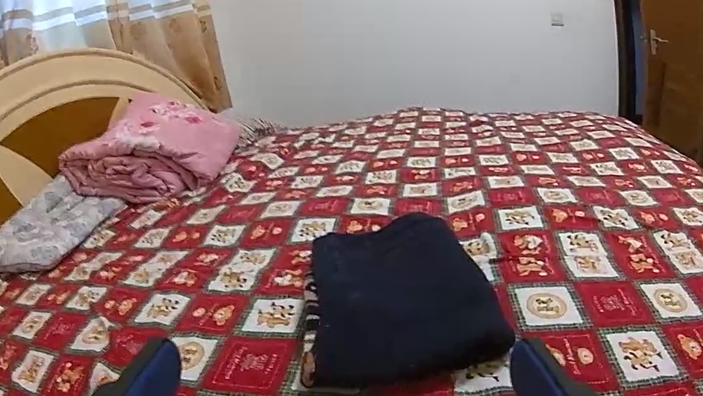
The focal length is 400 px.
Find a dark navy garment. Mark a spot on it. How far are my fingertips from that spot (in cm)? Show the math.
Where the fingertips would meet: at (341, 330), depth ≈ 13.1 cm
Dark navy garment: at (400, 303), depth ≈ 41.6 cm
Ahead = object depth − fingertip depth = 41.6 − 13.1 = 28.5 cm
Right of the fingertips ≈ 6.2 cm
Down from the fingertips ≈ 4.7 cm
Total distance = √(ahead² + right² + down²) = √(28.5² + 6.2² + 4.7²) = 29.5 cm
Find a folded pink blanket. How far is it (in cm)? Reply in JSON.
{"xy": [154, 161], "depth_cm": 102.9}
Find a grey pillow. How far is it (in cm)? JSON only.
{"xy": [44, 225], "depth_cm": 83.8}
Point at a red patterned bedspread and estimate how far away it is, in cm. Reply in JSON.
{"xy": [581, 238], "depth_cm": 56.3}
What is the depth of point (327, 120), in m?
2.32
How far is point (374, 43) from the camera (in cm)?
214.0
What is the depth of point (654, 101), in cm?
178.9
